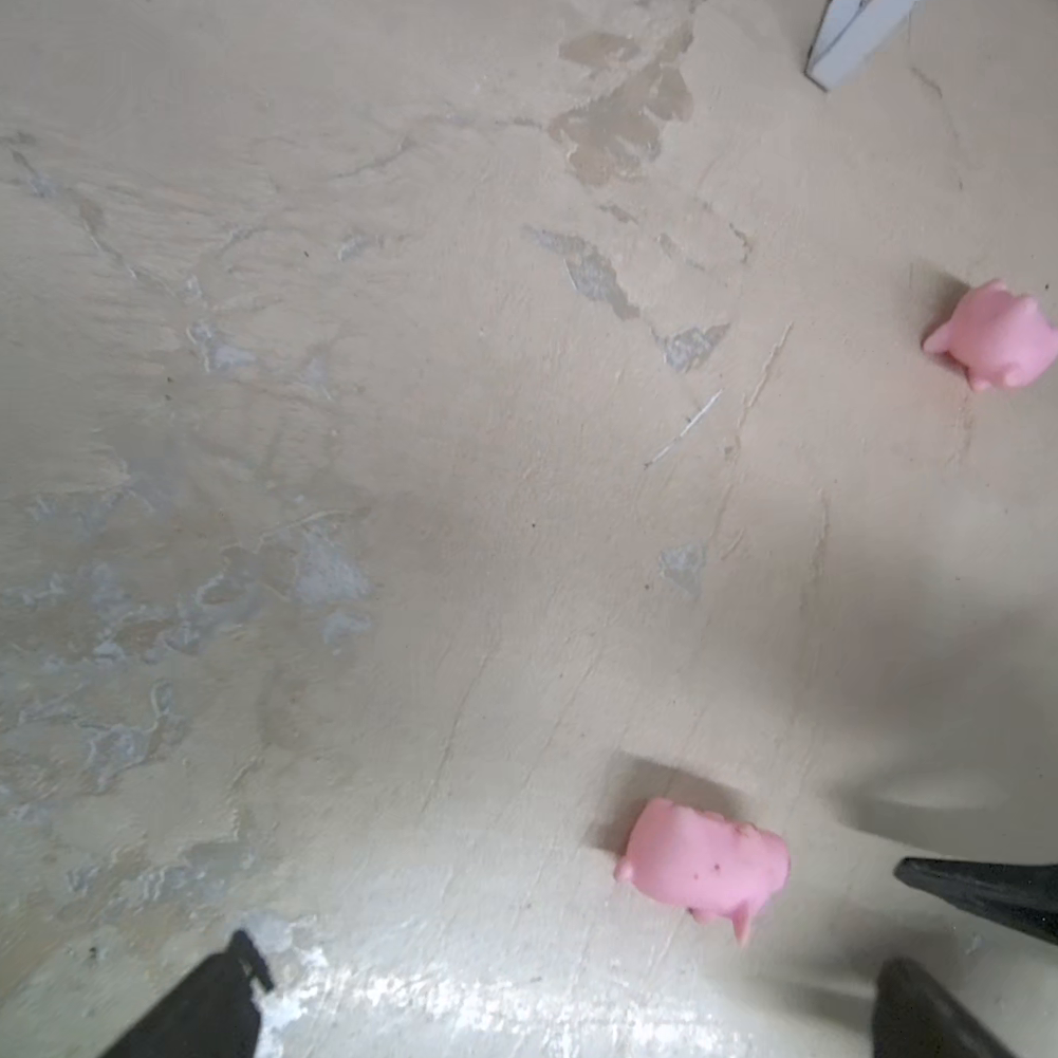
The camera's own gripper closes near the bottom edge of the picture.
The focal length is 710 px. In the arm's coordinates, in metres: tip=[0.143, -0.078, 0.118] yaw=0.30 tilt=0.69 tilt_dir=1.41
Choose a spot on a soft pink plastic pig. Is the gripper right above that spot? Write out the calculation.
Soft pink plastic pig: pixel (706, 862)
Where the gripper would land: (420, 849)
Offset right in the image ≈ 0.072 m
Offset up in the image ≈ -0.003 m
Image right, in the arm's axes = (cos(yaw), sin(yaw)) = (cos(0.30), sin(0.30)) = (0.955, 0.296)
Image up, in the arm's axes = (-sin(yaw), cos(yaw)) = (-0.296, 0.955)
Move = offset right · image right + offset up · image up = 0.072 · (0.955, 0.296) + (-0.003) · (-0.296, 0.955) = (0.070, 0.018) m
Goal = tip + move = (0.143, -0.078) + (0.070, 0.018) = (0.213, -0.060) m
Length of the move = √(0.070² + 0.018²) = 0.072 m
Lined up (within 0.02 m)? 0.072 ≥ 0.02, so no
